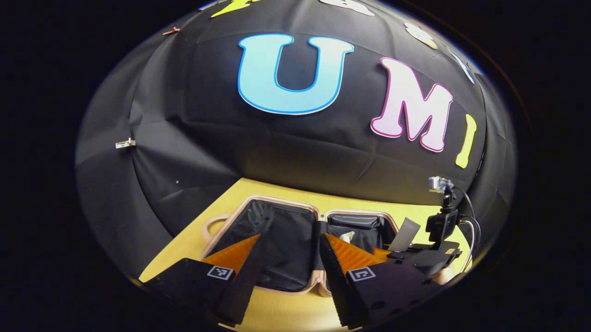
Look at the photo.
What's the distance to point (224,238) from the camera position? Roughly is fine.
roughly 27 centimetres
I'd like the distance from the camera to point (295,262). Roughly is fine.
roughly 26 centimetres
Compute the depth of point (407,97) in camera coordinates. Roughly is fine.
roughly 29 centimetres
